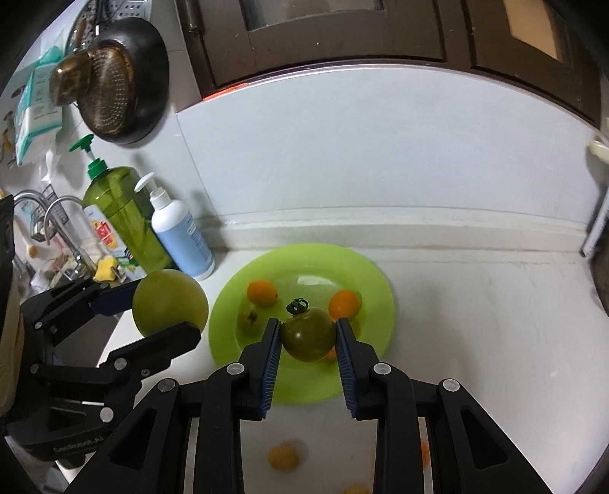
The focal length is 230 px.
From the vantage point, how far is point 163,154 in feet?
0.967

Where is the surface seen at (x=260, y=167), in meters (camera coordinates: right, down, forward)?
(-0.063, -0.128, 0.298)

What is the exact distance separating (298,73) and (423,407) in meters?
0.316

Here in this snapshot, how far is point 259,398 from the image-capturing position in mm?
68

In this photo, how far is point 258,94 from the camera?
22.2cm

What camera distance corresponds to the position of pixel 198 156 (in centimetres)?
29.5

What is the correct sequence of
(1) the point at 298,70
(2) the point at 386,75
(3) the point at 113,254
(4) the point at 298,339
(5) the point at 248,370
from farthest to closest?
(3) the point at 113,254 > (1) the point at 298,70 > (2) the point at 386,75 > (4) the point at 298,339 > (5) the point at 248,370

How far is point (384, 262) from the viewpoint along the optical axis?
318mm

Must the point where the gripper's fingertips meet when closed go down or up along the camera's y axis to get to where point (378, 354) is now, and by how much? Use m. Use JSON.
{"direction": "down", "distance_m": 0.055}

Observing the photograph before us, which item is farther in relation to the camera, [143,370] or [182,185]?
[182,185]

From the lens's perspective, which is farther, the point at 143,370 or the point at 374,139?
the point at 374,139

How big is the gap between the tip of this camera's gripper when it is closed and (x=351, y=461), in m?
0.153

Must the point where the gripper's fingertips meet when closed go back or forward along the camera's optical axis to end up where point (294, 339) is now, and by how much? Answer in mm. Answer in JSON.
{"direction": "back", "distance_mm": 20}

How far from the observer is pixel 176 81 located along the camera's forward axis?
0.218 metres

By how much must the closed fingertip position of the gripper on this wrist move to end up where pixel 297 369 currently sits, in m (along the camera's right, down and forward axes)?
(-0.011, 0.076, 0.098)

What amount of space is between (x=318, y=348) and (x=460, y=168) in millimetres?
280

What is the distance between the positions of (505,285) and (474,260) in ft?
0.207

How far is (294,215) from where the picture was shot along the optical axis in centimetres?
34.7

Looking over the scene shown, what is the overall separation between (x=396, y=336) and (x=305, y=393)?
0.116 meters

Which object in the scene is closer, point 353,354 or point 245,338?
point 353,354

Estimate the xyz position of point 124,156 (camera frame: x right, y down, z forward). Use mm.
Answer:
(-336, -193, 301)

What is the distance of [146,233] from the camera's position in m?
0.296

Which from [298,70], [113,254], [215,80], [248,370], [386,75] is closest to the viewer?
[248,370]

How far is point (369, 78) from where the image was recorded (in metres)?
0.189

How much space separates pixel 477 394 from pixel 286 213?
0.346 metres

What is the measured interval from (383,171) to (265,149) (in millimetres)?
153

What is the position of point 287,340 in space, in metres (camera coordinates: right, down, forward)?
(-0.010, 0.039, 0.112)
